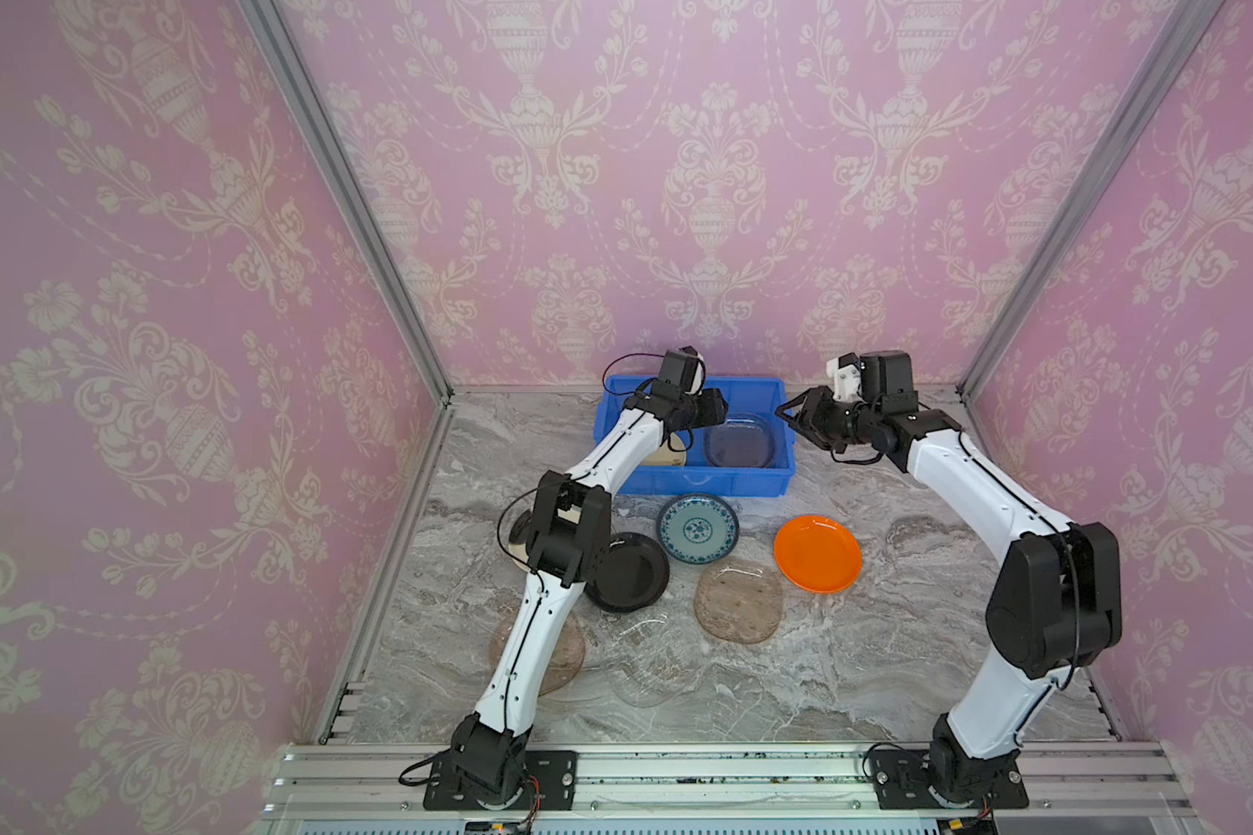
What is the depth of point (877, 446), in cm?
69.4
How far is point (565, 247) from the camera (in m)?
1.010
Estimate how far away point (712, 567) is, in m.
0.948
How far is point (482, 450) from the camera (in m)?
1.135
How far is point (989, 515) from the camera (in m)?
0.543
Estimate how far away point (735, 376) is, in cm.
125.4
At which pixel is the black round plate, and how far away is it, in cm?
(611, 578), 93.7 cm
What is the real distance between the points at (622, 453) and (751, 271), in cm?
50.2
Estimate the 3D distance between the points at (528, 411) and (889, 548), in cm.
78.5
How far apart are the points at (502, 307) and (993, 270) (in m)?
0.955
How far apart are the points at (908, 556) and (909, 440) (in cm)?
41.5
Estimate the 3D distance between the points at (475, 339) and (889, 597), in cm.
95.7
